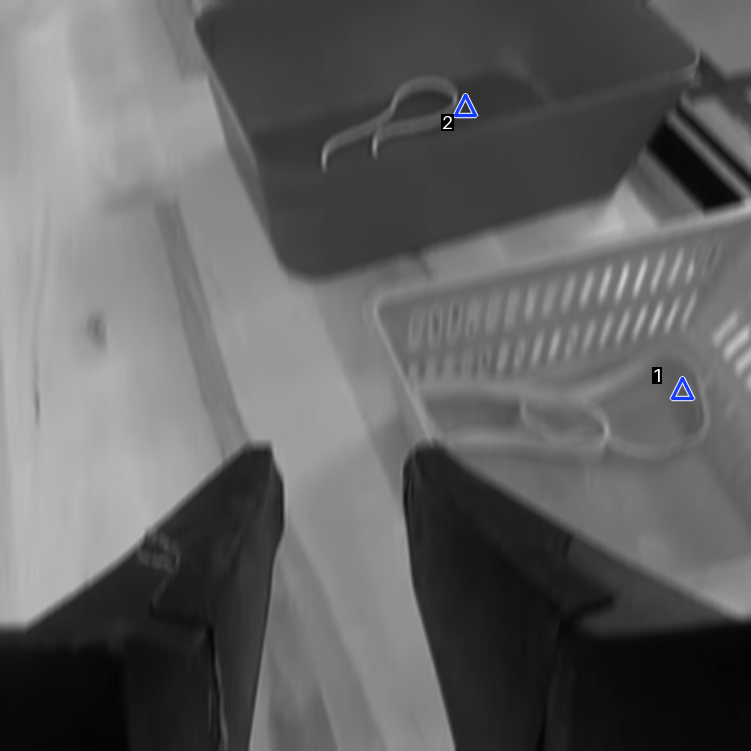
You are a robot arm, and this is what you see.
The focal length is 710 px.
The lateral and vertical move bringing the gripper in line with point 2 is 8.4 centimetres to the right and 4.9 centimetres up.
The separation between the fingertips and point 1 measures 20.6 centimetres.
